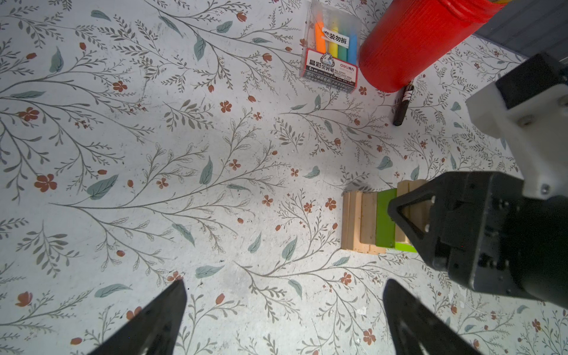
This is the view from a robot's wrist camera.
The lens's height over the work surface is 26 centimeters.
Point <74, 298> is 0 centimeters above the work surface.
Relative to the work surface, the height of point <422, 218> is 11 centimeters.
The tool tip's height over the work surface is 16 centimeters.
